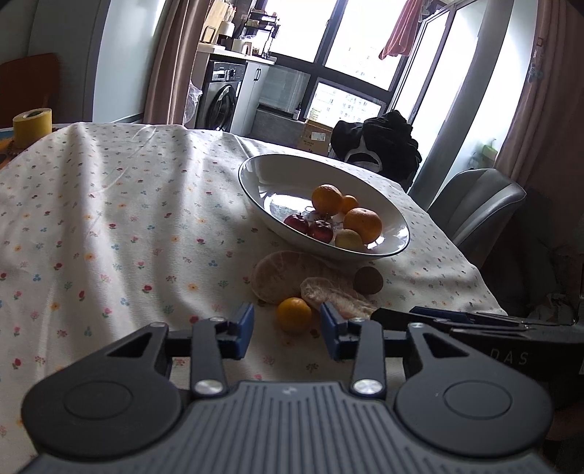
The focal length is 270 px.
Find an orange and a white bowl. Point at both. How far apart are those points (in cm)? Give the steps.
Orange: at (364, 221), depth ≈ 27.6 cm
White bowl: at (278, 185), depth ≈ 33.3 cm
Offset in the image plane ≈ 10.4 cm
Depth offset = 33.3 − 27.6 = 5.7 cm
Total distance = √(offset in the image plane² + depth offset²) = √(10.4² + 5.7²) = 11.9 cm
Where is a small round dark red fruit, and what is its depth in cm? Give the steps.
Location: (321, 231)
Edge pixels: (309, 225), (333, 235)
Span in the image = √((333 − 309)² + (235 − 225)²) = 26 px
Physical span ≈ 2.5 cm
Distance from the camera = focal length × physical span / span in the image = 270 × 2.5 / 26 = 26.0 cm
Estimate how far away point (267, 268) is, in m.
0.204
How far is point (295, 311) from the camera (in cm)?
17.8
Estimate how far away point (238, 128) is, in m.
2.260
